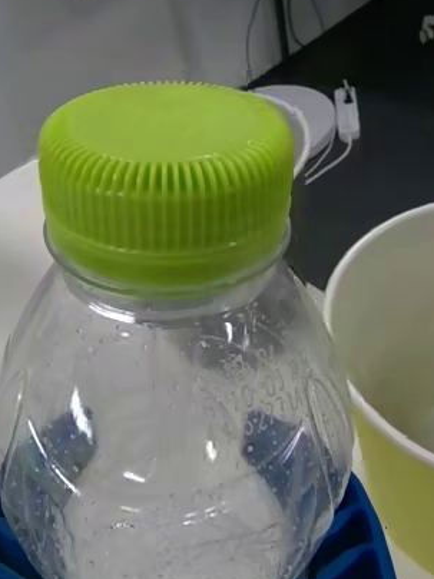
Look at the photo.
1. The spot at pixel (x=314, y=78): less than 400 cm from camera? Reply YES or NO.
YES
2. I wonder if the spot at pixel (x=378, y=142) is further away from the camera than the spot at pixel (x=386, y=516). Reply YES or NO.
YES
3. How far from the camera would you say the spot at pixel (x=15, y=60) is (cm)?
172 cm
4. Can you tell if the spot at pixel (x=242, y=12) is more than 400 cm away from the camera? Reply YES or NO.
NO
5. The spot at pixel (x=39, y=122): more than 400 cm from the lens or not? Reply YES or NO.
NO
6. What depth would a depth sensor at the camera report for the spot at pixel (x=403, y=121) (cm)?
212 cm
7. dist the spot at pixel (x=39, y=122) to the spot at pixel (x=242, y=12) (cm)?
100 cm
